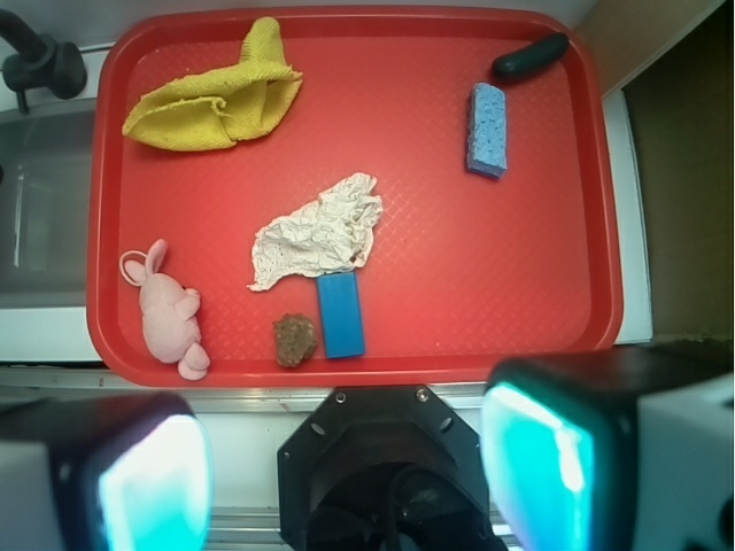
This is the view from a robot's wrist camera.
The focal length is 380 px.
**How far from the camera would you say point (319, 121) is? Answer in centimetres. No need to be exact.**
roughly 31 cm

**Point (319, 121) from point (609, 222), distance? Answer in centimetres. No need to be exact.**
roughly 25 cm

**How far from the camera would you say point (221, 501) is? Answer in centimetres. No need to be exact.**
roughly 30 cm

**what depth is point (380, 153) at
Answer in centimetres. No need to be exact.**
roughly 31 cm

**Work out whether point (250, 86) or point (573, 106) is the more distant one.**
point (573, 106)

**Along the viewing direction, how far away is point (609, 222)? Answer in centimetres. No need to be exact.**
roughly 30 cm

